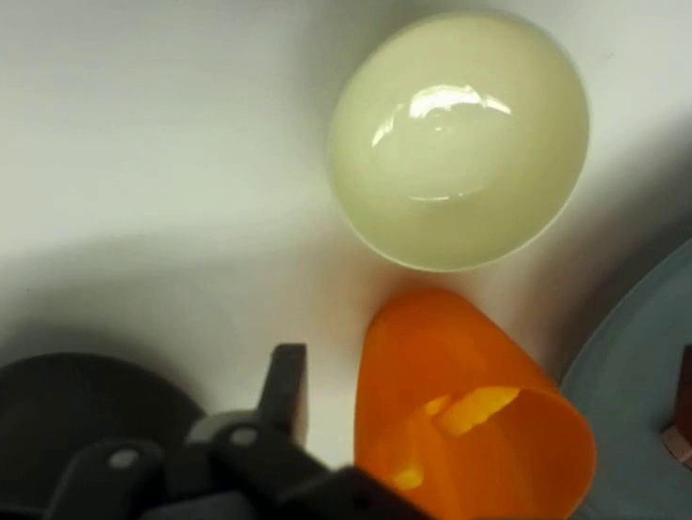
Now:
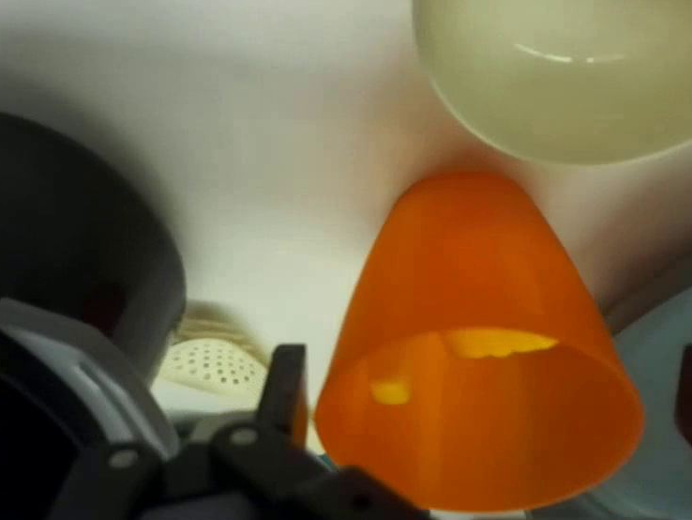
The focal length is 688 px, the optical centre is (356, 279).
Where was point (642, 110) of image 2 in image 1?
[509, 215]
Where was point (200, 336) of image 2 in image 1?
hidden
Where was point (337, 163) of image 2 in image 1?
[313, 317]
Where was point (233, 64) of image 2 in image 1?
[218, 268]
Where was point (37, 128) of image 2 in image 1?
[84, 357]
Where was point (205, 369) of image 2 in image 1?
out of view
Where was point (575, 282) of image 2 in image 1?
[511, 346]
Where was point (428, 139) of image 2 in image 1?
[374, 279]
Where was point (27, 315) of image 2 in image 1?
hidden
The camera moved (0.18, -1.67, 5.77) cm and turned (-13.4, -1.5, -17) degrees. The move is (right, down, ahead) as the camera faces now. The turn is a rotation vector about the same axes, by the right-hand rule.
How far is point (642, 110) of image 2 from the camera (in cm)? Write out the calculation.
In image 1: (509, 215)
Lens distortion: small
With the camera's turn undone = (509, 215) rotated by (13.4, 1.5, 17) degrees = (572, 102)
Shift in x = 572 - 642 = -70 px
Pixels from centre = 572 - 356 = 216 px
Depth = (focal length × move right - pixels from centre × move ahead) / shift = (688 × 0.18 - 216 × 5.77) / (-70) = (123.84 - 1246.32) / (-70) = -1122.48 / (-70) = 16.0 cm
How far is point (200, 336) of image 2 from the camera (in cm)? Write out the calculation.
In image 1: hidden, so can't triangulate
Depth by eye ≈ 26.0 cm
